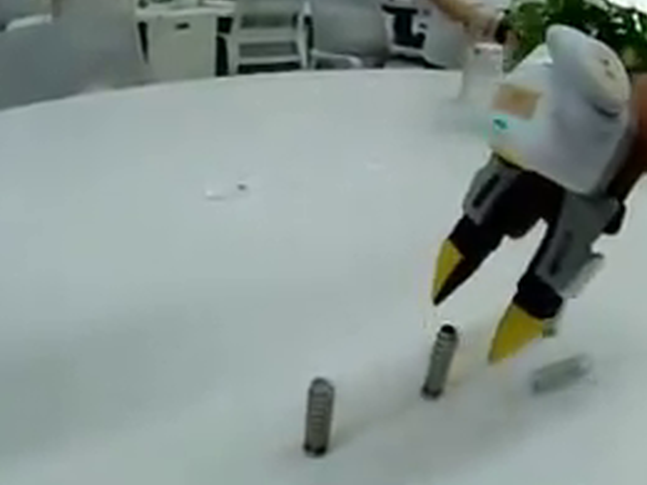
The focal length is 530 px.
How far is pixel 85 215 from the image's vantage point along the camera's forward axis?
1.826ft

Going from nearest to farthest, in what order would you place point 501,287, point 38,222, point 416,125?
point 501,287, point 38,222, point 416,125

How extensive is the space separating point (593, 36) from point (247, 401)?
0.782m

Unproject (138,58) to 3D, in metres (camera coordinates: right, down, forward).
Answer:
(-0.508, -0.503, 1.310)

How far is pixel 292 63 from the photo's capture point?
3.111m

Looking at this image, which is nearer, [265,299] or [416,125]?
[265,299]

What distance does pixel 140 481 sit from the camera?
277 mm

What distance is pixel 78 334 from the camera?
1.263ft

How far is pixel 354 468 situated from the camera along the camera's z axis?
29.8 centimetres

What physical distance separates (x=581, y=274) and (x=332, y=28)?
7.753 feet

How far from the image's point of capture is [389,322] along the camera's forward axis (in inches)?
16.89

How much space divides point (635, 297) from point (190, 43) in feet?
9.389

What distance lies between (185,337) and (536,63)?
311 millimetres

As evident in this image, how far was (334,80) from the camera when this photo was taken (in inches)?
47.62

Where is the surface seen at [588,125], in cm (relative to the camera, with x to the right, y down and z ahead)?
(12.0, -5.6, 21.6)

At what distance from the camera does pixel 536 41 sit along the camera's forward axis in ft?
2.743

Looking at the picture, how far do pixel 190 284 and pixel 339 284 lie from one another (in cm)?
13.3

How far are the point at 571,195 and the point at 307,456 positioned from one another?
8.72 inches

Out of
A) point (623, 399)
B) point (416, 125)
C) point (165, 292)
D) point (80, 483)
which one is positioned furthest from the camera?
point (416, 125)

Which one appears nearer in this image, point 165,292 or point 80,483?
point 80,483

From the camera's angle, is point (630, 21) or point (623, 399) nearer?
point (623, 399)

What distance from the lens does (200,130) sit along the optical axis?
2.719 feet

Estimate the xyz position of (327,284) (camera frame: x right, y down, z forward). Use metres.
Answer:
(0.003, 0.038, 0.468)
